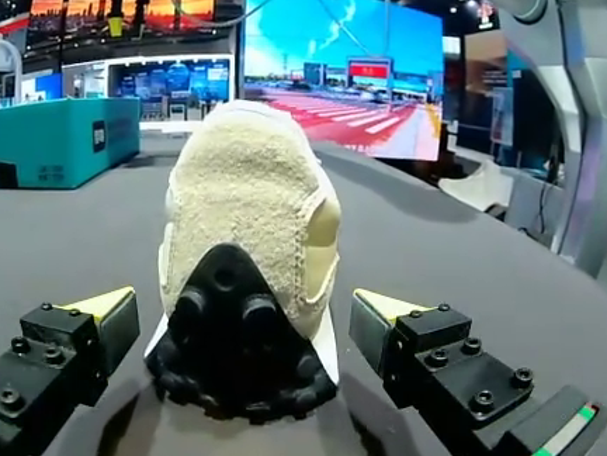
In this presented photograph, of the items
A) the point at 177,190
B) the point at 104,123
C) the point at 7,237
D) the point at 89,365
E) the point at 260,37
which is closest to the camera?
the point at 89,365

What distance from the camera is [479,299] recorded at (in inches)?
7.79

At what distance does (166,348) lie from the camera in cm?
10.6

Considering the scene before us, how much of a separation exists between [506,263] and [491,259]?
0.060 feet

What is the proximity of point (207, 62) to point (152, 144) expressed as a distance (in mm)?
4778

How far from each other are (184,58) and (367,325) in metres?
5.625

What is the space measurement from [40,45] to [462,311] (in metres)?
6.555

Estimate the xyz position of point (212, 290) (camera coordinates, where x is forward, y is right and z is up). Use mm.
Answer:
(80, -25, -18)

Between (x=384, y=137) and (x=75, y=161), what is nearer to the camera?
(x=75, y=161)

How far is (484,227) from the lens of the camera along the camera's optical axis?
0.335 metres

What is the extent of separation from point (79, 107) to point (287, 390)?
0.463 m

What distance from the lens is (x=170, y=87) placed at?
452.8cm

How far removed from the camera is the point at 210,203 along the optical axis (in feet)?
0.280

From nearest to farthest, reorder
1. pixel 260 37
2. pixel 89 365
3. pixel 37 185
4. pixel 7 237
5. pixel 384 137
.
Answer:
pixel 89 365 < pixel 7 237 < pixel 37 185 < pixel 260 37 < pixel 384 137

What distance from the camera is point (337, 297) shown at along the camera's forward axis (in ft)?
0.663

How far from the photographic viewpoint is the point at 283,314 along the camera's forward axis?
89 millimetres

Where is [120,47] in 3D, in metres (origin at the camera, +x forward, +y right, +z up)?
(3.766, -3.157, 3.125)

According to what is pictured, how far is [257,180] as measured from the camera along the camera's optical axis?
86 millimetres

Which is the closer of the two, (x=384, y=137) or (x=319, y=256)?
(x=319, y=256)

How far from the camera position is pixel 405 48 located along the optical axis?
2170 mm

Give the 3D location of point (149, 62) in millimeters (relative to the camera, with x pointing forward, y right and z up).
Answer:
(4202, -2705, 2928)

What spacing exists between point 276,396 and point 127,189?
0.383 meters

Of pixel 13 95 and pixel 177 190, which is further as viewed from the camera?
pixel 13 95
